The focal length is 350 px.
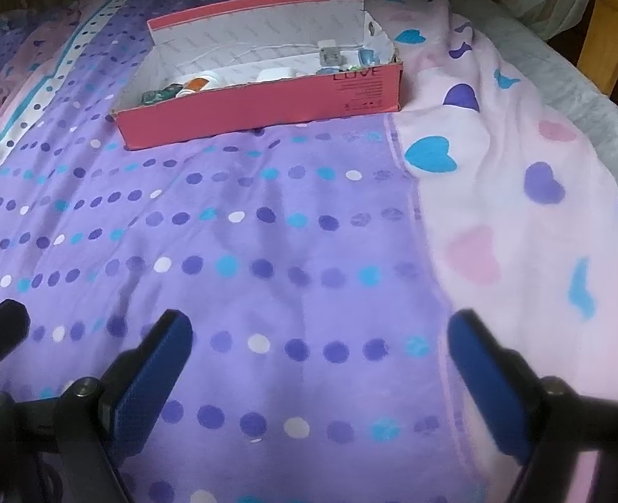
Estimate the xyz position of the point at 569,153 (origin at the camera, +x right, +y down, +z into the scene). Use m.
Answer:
(0.228, -0.080, 0.239)

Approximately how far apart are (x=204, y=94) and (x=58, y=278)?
198 millimetres

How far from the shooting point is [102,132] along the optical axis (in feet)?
1.07

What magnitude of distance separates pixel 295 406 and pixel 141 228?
157 millimetres

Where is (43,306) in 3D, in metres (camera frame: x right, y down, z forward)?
(-0.188, 0.044, 0.198)

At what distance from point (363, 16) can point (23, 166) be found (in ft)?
1.47

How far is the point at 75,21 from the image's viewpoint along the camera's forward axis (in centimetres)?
74.1

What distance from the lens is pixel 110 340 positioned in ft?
0.57

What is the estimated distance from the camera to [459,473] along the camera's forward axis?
0.13 m

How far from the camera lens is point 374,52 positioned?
0.36m

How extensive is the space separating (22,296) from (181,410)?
6.55 inches

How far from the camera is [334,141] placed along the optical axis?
276 millimetres

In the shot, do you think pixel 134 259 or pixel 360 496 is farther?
pixel 134 259

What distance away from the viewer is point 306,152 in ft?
0.89

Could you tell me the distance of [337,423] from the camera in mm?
157

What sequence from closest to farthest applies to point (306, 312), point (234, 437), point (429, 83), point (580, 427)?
point (580, 427)
point (234, 437)
point (306, 312)
point (429, 83)

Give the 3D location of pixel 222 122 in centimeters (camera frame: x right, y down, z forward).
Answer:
(-8.2, -11.8, 30.8)

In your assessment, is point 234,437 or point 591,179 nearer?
point 234,437

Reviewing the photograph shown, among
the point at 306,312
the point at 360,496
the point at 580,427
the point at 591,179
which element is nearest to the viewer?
the point at 580,427

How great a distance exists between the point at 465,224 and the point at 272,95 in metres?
0.20

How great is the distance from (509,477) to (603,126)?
1.182 ft

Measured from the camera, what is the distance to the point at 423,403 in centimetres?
15.8
